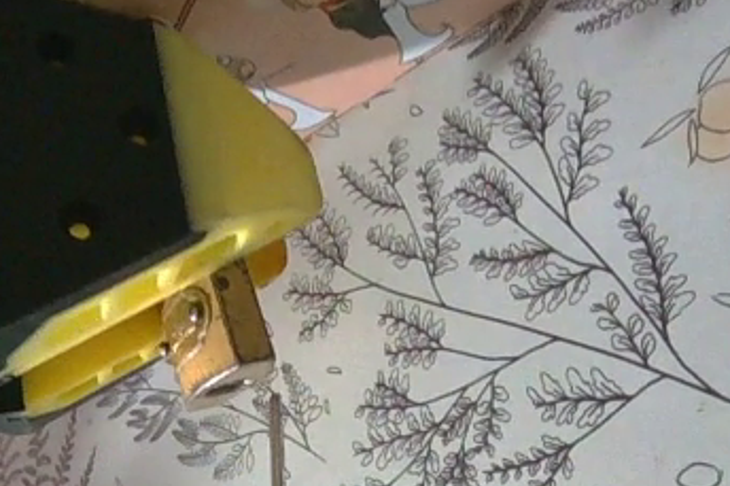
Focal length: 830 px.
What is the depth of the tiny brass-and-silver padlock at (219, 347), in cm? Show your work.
Real size ≈ 1.8 cm
Edge pixels: (200, 283), (231, 386)
Size in pixels = √((231 − 200)² + (386 − 283)²) = 108 px
Distance = focal length × real size ÷ size in pixels = 830 × 1.8 ÷ 108 = 13.8 cm
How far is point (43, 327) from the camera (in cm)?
11.8
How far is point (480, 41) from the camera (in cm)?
17.4
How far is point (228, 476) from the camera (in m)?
0.208
